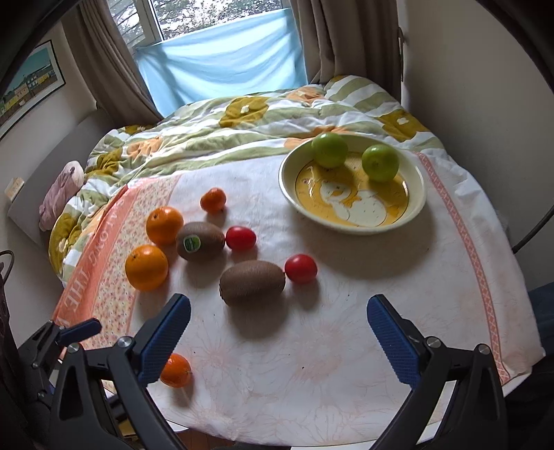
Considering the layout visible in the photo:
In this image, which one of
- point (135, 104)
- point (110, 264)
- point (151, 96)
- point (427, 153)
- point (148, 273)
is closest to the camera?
point (148, 273)

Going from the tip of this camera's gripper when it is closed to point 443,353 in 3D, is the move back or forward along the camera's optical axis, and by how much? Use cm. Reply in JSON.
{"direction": "back", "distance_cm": 7.6}

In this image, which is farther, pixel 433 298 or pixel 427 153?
pixel 427 153

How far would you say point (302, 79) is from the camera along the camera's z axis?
1144 mm

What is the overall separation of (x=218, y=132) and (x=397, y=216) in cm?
82.8

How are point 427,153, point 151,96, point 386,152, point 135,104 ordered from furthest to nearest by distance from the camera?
point 151,96
point 135,104
point 427,153
point 386,152

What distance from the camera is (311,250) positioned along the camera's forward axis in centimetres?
23.6

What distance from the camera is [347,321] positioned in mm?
184

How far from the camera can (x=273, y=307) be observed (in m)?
0.206

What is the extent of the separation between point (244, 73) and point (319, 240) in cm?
144.6

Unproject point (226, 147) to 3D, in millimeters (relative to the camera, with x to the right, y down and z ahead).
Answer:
(-198, -346, 759)

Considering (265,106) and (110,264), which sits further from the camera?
(265,106)

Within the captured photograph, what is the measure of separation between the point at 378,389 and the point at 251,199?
280mm

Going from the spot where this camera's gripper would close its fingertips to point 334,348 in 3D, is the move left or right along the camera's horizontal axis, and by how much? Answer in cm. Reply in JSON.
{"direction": "right", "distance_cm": 5.2}

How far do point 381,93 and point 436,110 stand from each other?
1.027 feet

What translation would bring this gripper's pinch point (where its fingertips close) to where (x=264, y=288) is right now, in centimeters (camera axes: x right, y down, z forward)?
(-1.3, 1.0, 5.9)

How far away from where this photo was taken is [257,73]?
3.688ft

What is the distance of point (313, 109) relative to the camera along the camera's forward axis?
73.4 cm

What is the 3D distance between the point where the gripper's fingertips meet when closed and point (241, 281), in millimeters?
70

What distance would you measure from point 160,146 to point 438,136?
141.1 centimetres

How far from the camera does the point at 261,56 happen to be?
1.025m

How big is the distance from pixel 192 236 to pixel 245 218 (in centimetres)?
7.9

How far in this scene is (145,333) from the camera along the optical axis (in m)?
0.070

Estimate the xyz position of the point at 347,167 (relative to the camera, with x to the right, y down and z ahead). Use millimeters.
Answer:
(106, -104, 298)

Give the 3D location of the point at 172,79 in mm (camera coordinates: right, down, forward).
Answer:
(-767, -1143, 1089)

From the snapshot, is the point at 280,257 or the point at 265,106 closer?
the point at 280,257

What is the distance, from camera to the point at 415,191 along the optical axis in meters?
0.232
